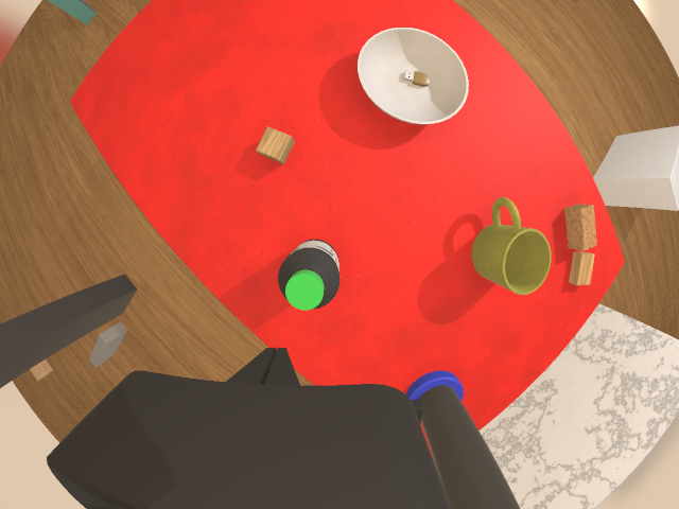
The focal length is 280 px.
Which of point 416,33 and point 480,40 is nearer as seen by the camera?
point 416,33

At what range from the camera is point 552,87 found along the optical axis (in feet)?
3.596

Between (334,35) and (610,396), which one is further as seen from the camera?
(610,396)

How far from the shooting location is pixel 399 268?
13.24 inches

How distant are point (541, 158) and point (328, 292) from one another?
36.1cm

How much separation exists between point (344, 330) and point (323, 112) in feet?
0.899

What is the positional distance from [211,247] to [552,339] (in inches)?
21.81

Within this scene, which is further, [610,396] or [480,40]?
[610,396]

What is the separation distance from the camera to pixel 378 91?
292 millimetres

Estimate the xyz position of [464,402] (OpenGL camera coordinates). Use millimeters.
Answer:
(203, -242, -375)

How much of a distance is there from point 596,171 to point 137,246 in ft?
9.174

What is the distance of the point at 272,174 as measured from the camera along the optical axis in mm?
315

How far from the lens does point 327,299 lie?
24.5 centimetres

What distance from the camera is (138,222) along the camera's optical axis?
1193 mm

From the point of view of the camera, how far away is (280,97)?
299 millimetres

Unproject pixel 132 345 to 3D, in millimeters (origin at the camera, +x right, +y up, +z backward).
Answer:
(-1281, -560, -1309)

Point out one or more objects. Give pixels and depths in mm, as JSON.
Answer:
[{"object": "mug", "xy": [521, 255], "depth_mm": 320}, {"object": "plug", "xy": [417, 77], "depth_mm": 286}, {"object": "block", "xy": [581, 268], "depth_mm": 321}, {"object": "bottle", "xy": [307, 280], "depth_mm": 211}, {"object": "box", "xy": [580, 227], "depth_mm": 297}, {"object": "cube", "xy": [275, 145], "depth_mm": 281}]

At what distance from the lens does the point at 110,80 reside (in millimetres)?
279
